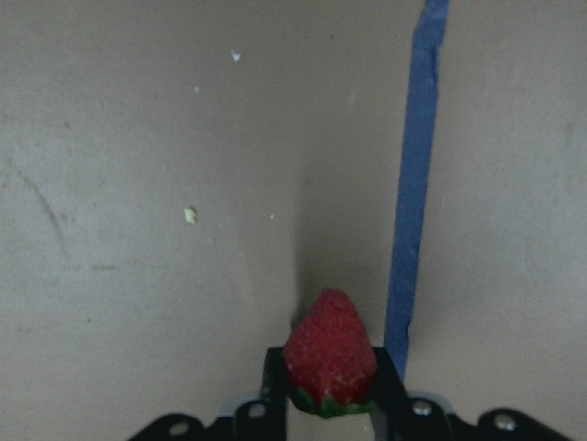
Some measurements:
width of the red strawberry near 331,362? (in centimeters)
=> 2.8 centimeters
